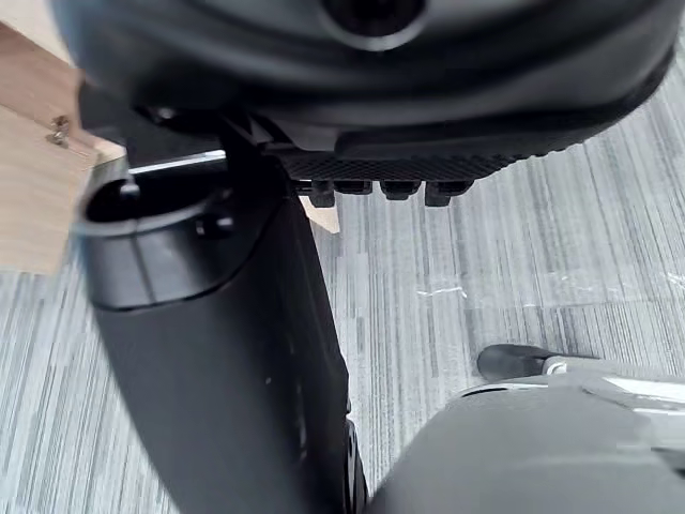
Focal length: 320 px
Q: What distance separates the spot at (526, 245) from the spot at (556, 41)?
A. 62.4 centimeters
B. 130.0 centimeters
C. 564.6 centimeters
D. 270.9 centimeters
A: A
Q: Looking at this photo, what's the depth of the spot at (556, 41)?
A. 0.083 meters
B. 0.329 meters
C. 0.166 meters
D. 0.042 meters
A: D
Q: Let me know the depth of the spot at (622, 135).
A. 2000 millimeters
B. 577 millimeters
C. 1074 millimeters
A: B
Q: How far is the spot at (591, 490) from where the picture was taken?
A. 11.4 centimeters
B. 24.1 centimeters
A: A
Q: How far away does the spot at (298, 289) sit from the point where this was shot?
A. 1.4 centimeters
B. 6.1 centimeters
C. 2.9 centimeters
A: B
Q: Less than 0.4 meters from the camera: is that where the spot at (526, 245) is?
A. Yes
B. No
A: B
